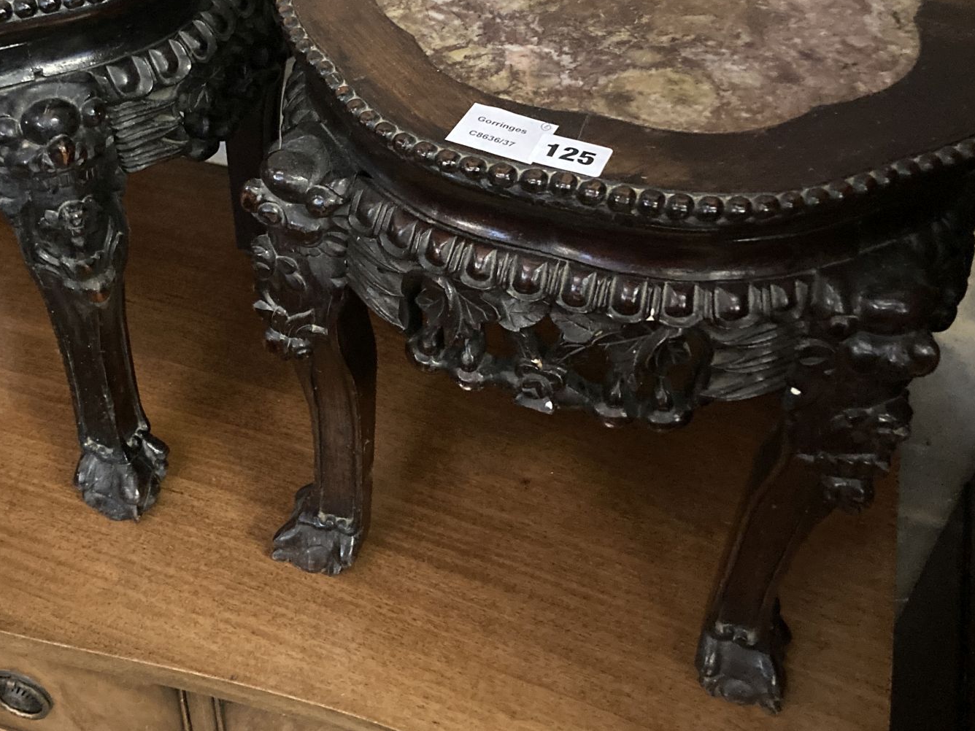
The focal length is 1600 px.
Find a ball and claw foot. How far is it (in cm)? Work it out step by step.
Pixel: (745, 664)
Endpoints: (697, 659), (783, 669)
Size in pixels = sqrt((783 - 697)^2 + (669 - 659)^2) = 87 px
Physical size: about 5.2 cm
Depth = focal length * physical size / size in pixels = 1600 * 5.2 / 87 = 95.6 cm
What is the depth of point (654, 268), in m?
0.78
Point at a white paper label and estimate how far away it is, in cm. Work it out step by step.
Pixel: (526, 141)
Endpoints: (457, 122), (608, 161)
Size in pixels = sqrt((608 - 457)^2 + (161 - 122)^2) = 156 px
Physical size: about 7.6 cm
Depth = focal length * physical size / size in pixels = 1600 * 7.6 / 156 = 77.9 cm
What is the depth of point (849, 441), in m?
0.81
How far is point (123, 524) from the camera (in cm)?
108.5
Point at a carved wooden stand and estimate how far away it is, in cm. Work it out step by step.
Pixel: (612, 256)
Endpoints: (268, 168), (933, 343)
Size in pixels = sqrt((933 - 268)^2 + (343 - 168)^2) = 688 px
Physical size: about 35.0 cm
Depth = focal length * physical size / size in pixels = 1600 * 35.0 / 688 = 81.4 cm
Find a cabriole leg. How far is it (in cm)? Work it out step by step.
Pixel: (815, 463)
Endpoints: (714, 695), (903, 262)
Size in pixels = sqrt((903 - 714)^2 + (695 - 262)^2) = 472 px
Physical size: about 24.1 cm
Depth = focal length * physical size / size in pixels = 1600 * 24.1 / 472 = 81.7 cm
